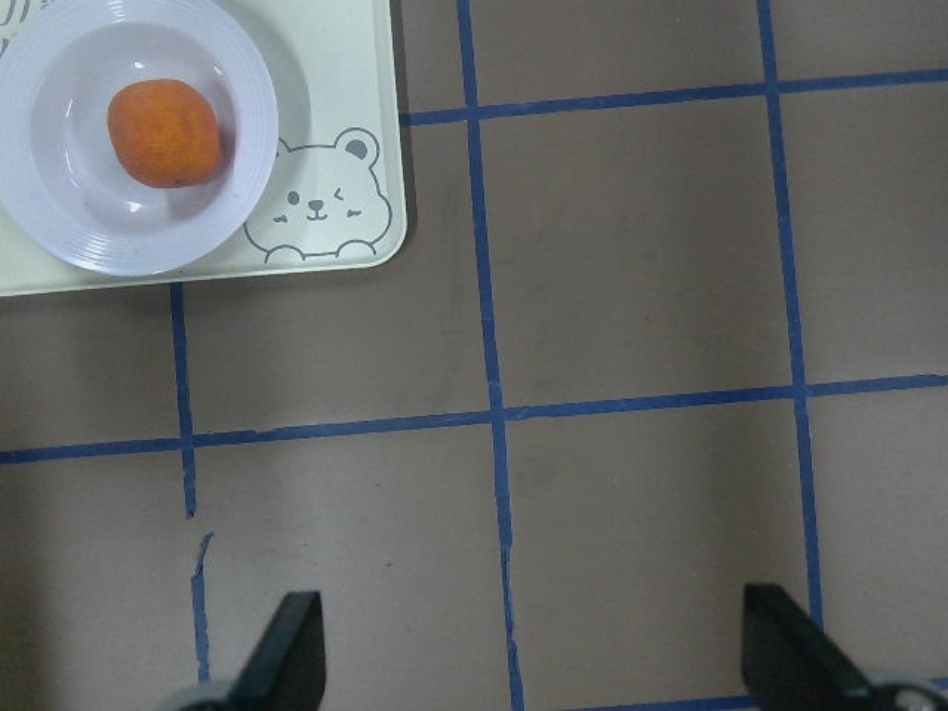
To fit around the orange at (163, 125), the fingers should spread 7.2 centimeters.
